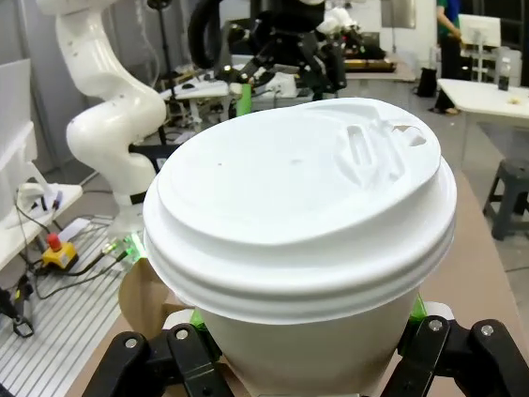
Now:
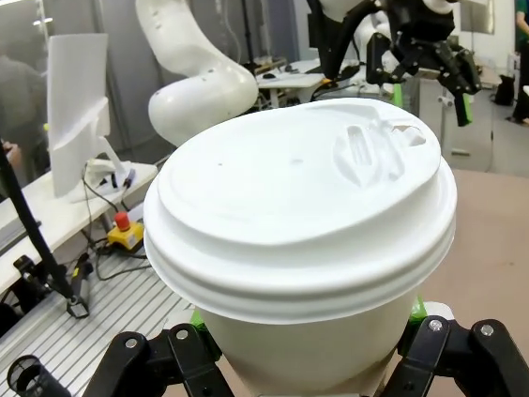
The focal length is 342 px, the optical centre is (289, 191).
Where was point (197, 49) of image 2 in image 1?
[109, 74]
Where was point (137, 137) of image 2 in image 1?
[64, 156]
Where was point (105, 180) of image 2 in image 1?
[36, 204]
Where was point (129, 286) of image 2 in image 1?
[67, 303]
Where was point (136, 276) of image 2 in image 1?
[72, 292]
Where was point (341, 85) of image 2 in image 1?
[258, 92]
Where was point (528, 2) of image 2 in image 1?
out of view
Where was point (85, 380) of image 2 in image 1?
[37, 394]
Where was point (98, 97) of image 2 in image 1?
[23, 123]
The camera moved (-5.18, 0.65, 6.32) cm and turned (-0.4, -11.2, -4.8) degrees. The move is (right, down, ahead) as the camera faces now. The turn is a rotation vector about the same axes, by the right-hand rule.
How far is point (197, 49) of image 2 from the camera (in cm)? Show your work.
Same point in image 1: (109, 74)
Lens distortion: too large to triangulate
Depth ≈ 62.6 cm
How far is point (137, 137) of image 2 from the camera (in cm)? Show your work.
Same point in image 1: (64, 156)
Lens distortion: too large to triangulate
Depth ≈ 310.2 cm
